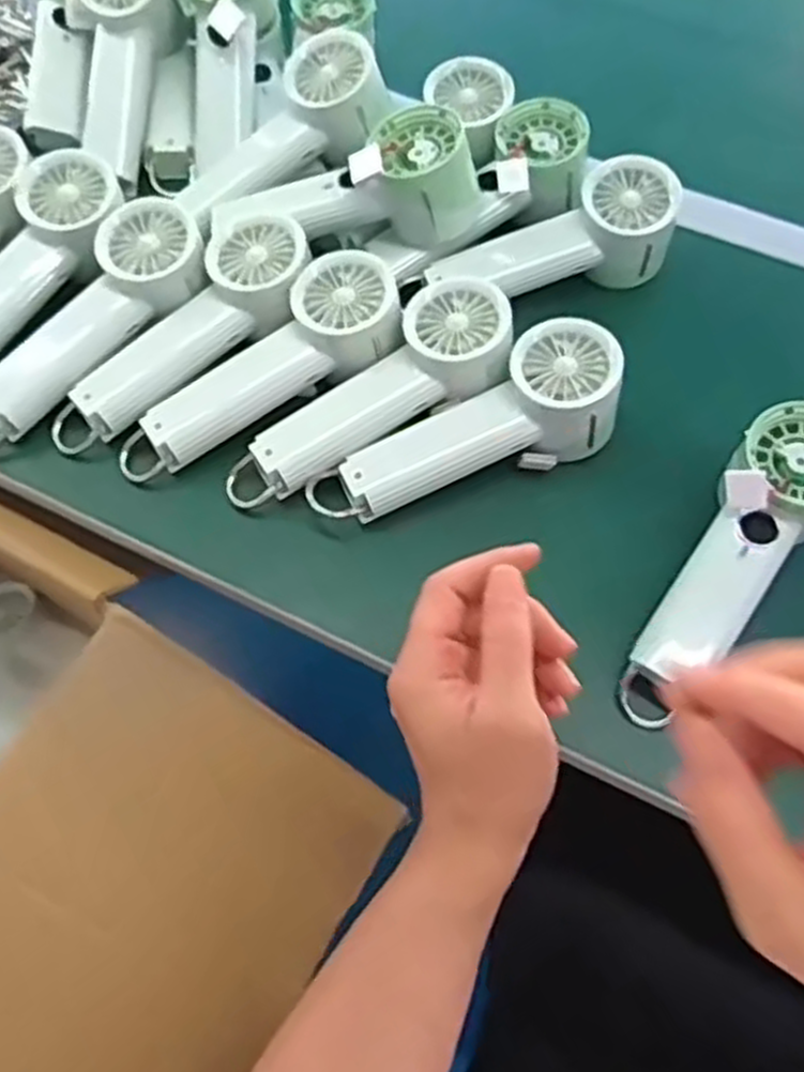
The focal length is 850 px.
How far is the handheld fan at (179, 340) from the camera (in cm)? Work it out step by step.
Opposite edges: (295, 221), (75, 456)
Physical span ≈ 19.8 cm
Span in the image = sqrt((295 - 75)^2 + (456 - 221)^2) = 322 px
Distance from the camera = focal length * physical span / span in the image = 850 * 19.8 / 322 = 52.3 cm
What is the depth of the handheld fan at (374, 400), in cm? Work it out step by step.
Opposite edges: (230, 470), (513, 317)
Physical span ≈ 19.0 cm
Span in the image = sqrt((513 - 230)^2 + (470 - 317)^2) = 322 px
Distance from the camera = focal length * physical span / span in the image = 850 * 19.0 / 322 = 50.2 cm
